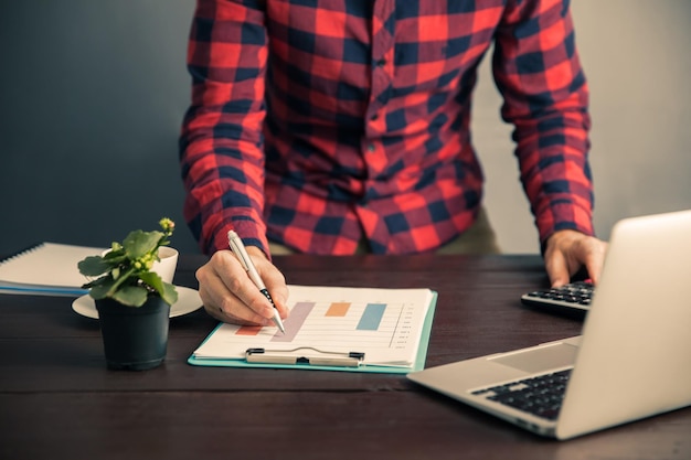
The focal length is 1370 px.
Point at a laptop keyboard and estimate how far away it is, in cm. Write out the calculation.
Location: (532, 394)
Endpoints: (474, 394), (564, 392)
Span in the image = √((564 - 474)² + (394 - 392)²) = 90 px
Physical span ≈ 8.2 cm
Distance from the camera = focal length × physical span / span in the image = 1370 × 8.2 / 90 = 124.8 cm
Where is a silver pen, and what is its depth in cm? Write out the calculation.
Location: (252, 271)
Endpoints: (229, 231), (285, 331)
Span in the image = √((285 - 229)² + (331 - 231)²) = 115 px
Physical span ≈ 12.8 cm
Distance from the camera = focal length × physical span / span in the image = 1370 × 12.8 / 115 = 152.5 cm
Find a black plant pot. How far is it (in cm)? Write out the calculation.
Location: (134, 333)
Endpoints: (106, 299), (158, 365)
Span in the image = √((158 - 106)² + (365 - 299)²) = 84 px
Physical span ≈ 8.2 cm
Distance from the camera = focal length × physical span / span in the image = 1370 × 8.2 / 84 = 133.7 cm
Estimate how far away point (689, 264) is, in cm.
117.5
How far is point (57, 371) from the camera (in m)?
1.350
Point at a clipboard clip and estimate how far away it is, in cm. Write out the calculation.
Location: (305, 359)
Endpoints: (245, 355), (363, 360)
Span in the image = √((363 - 245)² + (360 - 355)²) = 118 px
Physical span ≈ 11.8 cm
Distance from the camera = focal length × physical span / span in the image = 1370 × 11.8 / 118 = 137.0 cm
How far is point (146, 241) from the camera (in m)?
1.321
